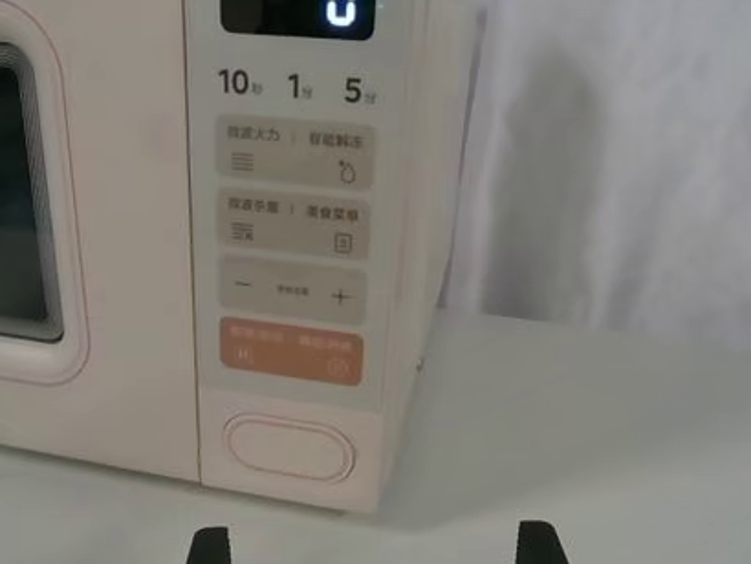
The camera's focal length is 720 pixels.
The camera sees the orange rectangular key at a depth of 29 centimetres.
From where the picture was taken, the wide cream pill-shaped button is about 31 centimetres away.
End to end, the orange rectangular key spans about 6 centimetres.
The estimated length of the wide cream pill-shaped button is 6 centimetres.
